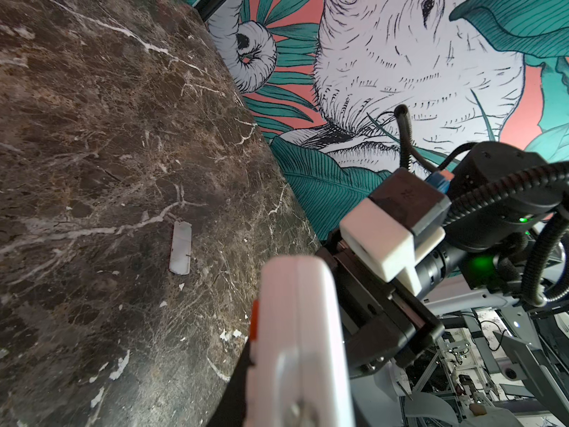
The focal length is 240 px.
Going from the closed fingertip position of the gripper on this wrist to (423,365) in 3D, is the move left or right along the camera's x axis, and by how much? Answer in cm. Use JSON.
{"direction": "right", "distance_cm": 4.3}

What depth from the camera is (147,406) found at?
7.0cm

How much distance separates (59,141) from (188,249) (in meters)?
0.157

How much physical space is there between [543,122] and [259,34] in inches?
28.80

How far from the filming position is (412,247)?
0.119 metres

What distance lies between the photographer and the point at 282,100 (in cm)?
68.8

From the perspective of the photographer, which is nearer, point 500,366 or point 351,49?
point 351,49

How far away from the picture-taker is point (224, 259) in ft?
1.151

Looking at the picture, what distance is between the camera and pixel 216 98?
50.9 cm

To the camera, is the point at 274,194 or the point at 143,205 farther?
the point at 274,194

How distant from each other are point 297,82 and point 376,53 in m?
0.213

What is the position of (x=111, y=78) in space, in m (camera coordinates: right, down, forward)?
(-0.216, -0.158, 0.295)

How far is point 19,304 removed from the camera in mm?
165

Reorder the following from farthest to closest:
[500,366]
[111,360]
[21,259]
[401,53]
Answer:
[500,366] > [401,53] > [111,360] > [21,259]

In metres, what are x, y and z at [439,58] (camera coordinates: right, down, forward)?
(0.373, -0.349, 0.562)

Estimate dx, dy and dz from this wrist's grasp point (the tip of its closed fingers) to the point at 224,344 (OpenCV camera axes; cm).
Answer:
(-7.3, 10.2, 20.2)

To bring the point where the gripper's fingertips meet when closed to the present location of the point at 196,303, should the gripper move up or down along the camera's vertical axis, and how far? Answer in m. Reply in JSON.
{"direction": "down", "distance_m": 0.050}

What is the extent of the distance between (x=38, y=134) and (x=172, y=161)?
0.137m

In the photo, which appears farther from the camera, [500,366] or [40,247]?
[500,366]

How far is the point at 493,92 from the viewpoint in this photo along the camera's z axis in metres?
0.558

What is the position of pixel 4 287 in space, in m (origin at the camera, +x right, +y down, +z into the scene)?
(-0.187, 0.046, 0.161)

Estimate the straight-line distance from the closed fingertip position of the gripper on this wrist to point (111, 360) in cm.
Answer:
18.3

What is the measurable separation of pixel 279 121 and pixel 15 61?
1.846ft

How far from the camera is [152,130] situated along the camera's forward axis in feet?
1.056

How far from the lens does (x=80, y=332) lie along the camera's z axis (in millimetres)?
187

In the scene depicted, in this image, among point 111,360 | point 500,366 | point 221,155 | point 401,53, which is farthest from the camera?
point 500,366

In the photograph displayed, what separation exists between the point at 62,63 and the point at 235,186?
0.866 feet
